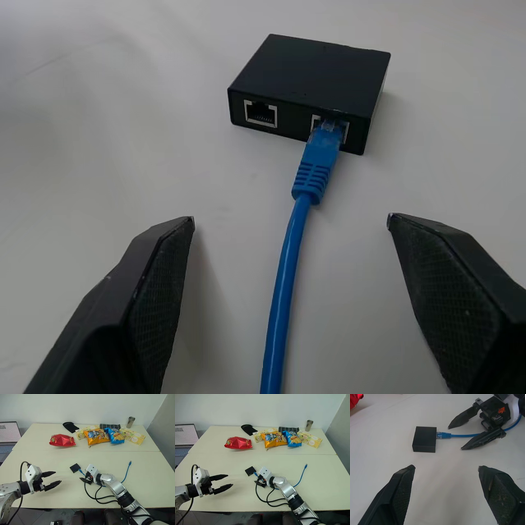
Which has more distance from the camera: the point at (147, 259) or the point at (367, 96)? point at (367, 96)
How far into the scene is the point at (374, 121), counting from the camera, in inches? 5.7
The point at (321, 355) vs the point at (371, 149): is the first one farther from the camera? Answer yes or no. No
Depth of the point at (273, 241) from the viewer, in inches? 4.3
